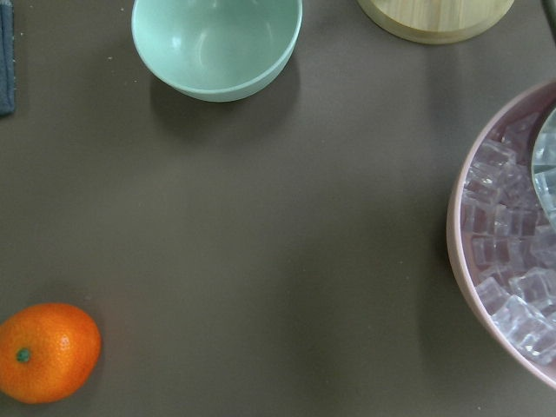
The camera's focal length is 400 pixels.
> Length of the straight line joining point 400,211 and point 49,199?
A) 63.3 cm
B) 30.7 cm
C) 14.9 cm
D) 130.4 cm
B)
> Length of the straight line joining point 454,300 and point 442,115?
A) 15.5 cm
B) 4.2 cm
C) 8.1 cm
A)
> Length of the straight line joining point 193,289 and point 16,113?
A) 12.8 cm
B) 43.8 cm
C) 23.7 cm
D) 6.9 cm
C)
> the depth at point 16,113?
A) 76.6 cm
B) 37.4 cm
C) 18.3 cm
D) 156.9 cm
B)
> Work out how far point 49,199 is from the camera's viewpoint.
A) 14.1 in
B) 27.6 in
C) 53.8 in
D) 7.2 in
A)
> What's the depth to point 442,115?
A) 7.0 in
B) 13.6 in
B)
